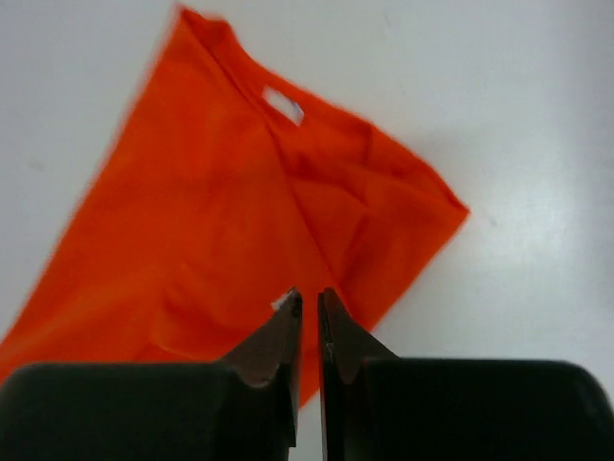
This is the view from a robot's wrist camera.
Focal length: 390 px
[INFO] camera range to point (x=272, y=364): 78 mm
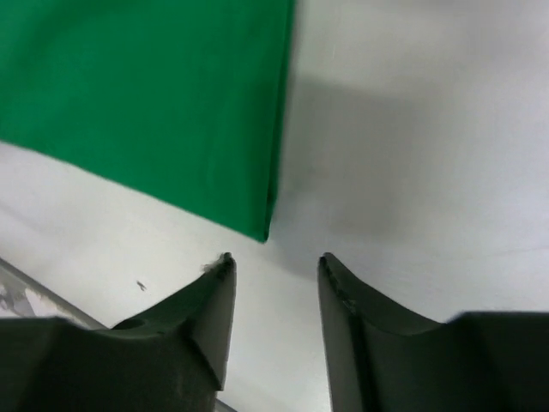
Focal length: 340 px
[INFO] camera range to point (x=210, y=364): 97 mm
